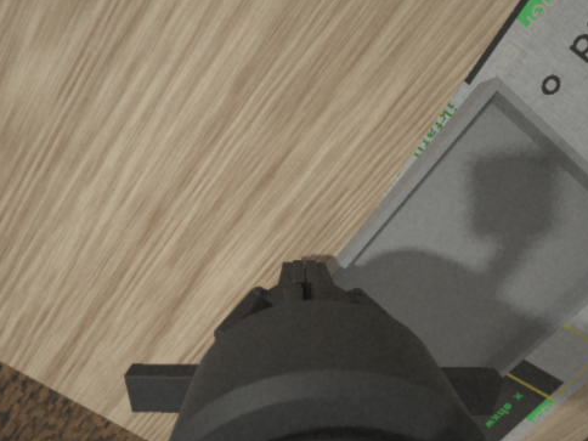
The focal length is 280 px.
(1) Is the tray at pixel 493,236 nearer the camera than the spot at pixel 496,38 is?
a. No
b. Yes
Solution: a. No
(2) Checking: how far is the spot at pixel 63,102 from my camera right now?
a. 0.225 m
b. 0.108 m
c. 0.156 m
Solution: c. 0.156 m
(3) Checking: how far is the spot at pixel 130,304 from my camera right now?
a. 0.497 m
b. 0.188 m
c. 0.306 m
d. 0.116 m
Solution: b. 0.188 m
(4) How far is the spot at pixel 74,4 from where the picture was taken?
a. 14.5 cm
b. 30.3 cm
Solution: a. 14.5 cm
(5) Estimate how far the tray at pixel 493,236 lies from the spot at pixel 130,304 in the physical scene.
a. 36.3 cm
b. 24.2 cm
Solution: b. 24.2 cm
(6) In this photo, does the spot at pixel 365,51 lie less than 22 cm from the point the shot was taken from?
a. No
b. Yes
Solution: b. Yes
